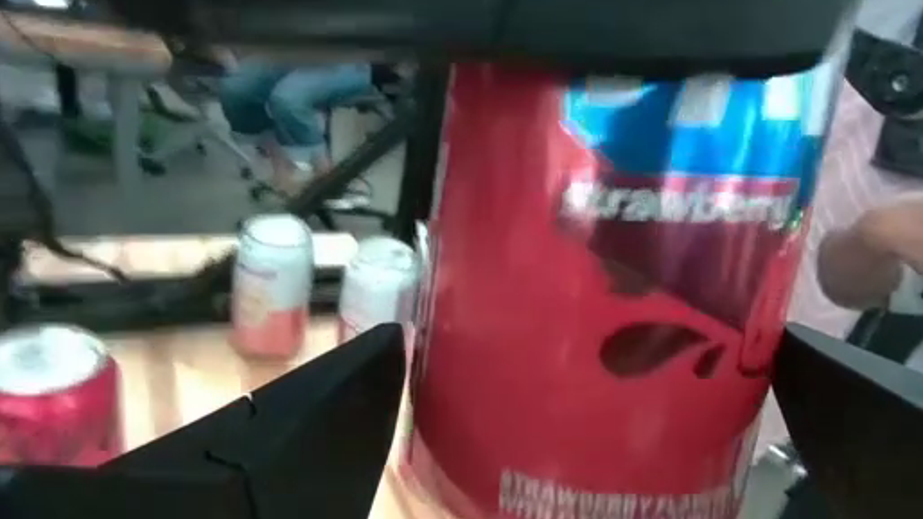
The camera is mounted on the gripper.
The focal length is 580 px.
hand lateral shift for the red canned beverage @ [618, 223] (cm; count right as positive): 0.2
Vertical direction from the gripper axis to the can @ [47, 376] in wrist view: down
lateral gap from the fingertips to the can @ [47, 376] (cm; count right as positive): -27.1
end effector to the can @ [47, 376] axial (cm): 16.8
